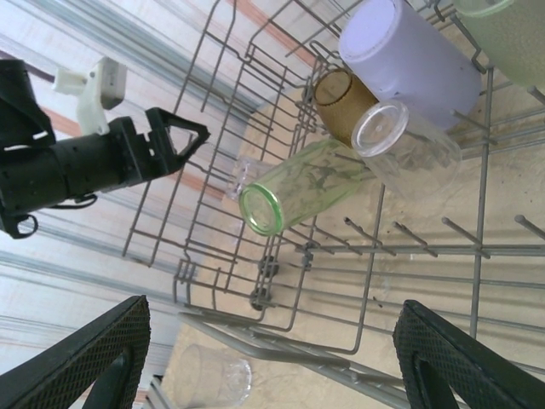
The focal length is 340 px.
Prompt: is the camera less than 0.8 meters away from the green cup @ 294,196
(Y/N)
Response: Y

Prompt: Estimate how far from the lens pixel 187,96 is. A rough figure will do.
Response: Maybe 0.89 meters.

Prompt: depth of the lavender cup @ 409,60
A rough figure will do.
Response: Depth: 0.27 meters.

